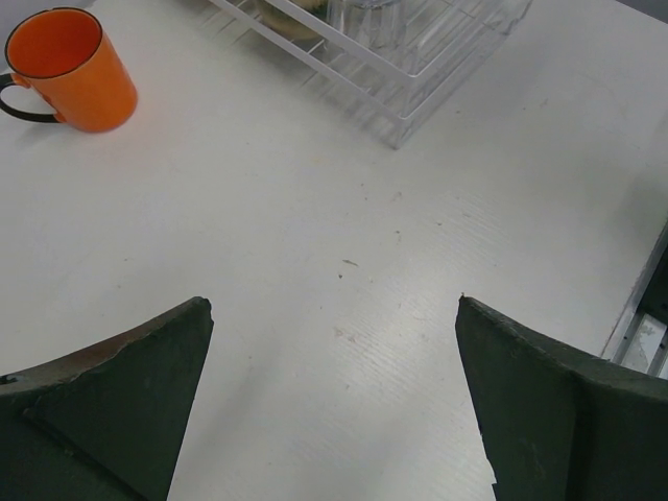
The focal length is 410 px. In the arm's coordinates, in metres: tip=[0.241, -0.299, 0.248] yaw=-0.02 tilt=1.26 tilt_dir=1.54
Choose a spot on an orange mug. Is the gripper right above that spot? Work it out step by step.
Orange mug: pixel (58, 52)
Where the gripper would land: (333, 372)
Offset right in the image ≈ -0.282 m
Offset up in the image ≈ 0.304 m
Image right, in the arm's axes = (cos(yaw), sin(yaw)) = (cos(-0.02), sin(-0.02)) = (1.000, -0.020)
Image up, in the arm's axes = (-sin(yaw), cos(yaw)) = (0.020, 1.000)
Move = offset right × image right + offset up × image up = -0.282 × (1.000, -0.020) + 0.304 × (0.020, 1.000) = (-0.276, 0.310) m
Goal = tip + move = (0.241, -0.299) + (-0.276, 0.310) = (-0.035, 0.011) m
Length of the move = √((-0.276)² + 0.310²) = 0.415 m
Lined up (within 0.02 m)? 0.415 ≥ 0.02, so no
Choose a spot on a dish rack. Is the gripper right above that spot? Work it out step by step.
Dish rack: pixel (360, 72)
Where the gripper would land: (333, 372)
Offset right in the image ≈ 0.028 m
Offset up in the image ≈ 0.335 m
Image right, in the arm's axes = (cos(yaw), sin(yaw)) = (cos(-0.02), sin(-0.02)) = (1.000, -0.020)
Image up, in the arm's axes = (-sin(yaw), cos(yaw)) = (0.020, 1.000)
Move = offset right × image right + offset up × image up = 0.028 × (1.000, -0.020) + 0.335 × (0.020, 1.000) = (0.035, 0.334) m
Goal = tip + move = (0.241, -0.299) + (0.035, 0.334) = (0.276, 0.035) m
Length of the move = √(0.035² + 0.334²) = 0.336 m
Lined up (within 0.02 m)? 0.336 ≥ 0.02, so no
